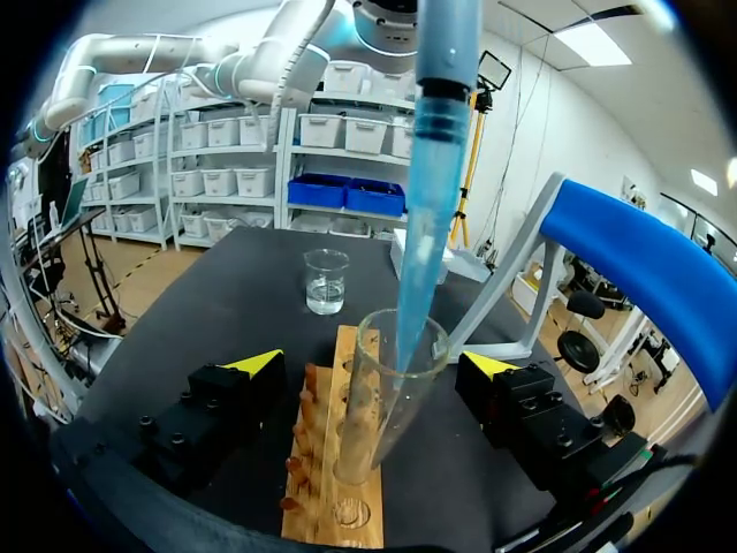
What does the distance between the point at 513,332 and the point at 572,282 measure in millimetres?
2908

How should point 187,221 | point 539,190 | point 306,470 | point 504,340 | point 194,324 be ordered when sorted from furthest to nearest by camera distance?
1. point 539,190
2. point 187,221
3. point 504,340
4. point 194,324
5. point 306,470

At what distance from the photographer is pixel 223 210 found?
1.889m

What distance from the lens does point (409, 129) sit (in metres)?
1.399

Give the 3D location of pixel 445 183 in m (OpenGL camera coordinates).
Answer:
(0.019, 0.023, -0.060)

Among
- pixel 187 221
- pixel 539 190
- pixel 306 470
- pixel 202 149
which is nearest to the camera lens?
pixel 306 470

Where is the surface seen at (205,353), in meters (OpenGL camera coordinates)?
(-0.217, -0.108, -0.245)

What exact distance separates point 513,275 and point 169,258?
2.513 m

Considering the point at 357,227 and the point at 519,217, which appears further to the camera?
the point at 519,217

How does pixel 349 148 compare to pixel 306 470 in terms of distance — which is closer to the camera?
pixel 306 470

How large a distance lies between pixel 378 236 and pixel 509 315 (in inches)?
63.32

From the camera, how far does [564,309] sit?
6.343 ft

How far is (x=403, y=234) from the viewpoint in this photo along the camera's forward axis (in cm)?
53.5

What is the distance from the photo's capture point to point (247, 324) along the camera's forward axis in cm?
31.0

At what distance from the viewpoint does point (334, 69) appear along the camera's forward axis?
121.4 centimetres

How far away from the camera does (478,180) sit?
2132 mm

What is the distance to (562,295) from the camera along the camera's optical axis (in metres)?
1.800

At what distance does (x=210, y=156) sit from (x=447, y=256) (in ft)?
8.049

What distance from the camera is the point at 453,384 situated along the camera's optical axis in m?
0.272

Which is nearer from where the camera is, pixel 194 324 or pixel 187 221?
pixel 194 324

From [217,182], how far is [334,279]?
1891 millimetres

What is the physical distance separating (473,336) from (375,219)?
188.0 cm

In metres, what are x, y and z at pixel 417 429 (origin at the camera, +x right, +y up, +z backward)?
(0.046, -0.169, -0.214)
